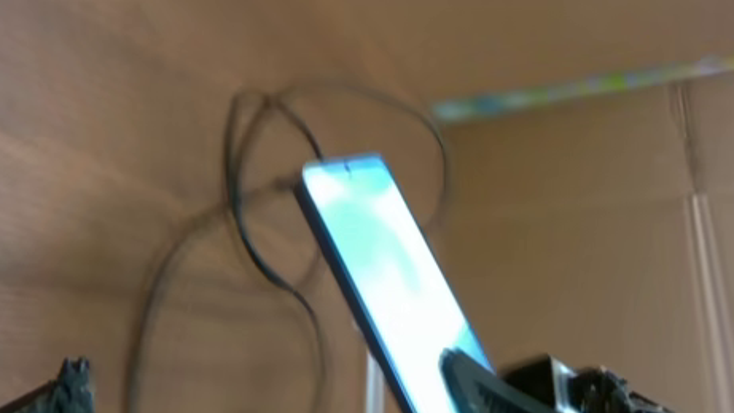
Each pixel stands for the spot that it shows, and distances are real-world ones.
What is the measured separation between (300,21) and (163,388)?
1.377 feet

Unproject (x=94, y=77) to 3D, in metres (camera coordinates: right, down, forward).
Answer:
(-0.176, -0.083, 0.328)

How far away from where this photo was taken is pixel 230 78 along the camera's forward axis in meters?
0.459

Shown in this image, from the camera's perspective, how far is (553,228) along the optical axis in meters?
0.968

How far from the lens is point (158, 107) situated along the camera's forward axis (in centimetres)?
37.6

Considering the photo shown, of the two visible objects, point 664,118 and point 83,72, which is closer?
point 83,72

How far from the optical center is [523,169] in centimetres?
101.7

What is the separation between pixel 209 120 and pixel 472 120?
749 millimetres

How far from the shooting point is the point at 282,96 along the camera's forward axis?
21.21 inches

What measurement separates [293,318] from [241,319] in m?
0.084

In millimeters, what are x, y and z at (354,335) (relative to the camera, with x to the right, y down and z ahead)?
(-16, 156, 622)

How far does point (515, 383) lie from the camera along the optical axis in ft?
1.065

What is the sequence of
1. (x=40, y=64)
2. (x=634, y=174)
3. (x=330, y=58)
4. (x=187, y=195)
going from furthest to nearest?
(x=634, y=174) > (x=330, y=58) > (x=187, y=195) > (x=40, y=64)

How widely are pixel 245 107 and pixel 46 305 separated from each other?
0.254 m

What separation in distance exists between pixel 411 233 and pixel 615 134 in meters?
0.830

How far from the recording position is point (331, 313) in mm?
578

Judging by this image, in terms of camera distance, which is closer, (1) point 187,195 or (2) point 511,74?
(1) point 187,195

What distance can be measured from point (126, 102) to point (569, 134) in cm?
85.0

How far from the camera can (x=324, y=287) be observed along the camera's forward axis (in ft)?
1.867

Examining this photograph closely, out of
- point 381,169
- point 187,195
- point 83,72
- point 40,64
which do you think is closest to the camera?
point 381,169

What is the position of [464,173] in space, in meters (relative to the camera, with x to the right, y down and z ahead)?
(0.196, -0.067, 1.063)

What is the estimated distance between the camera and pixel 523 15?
79.1 cm

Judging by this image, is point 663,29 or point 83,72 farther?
point 663,29
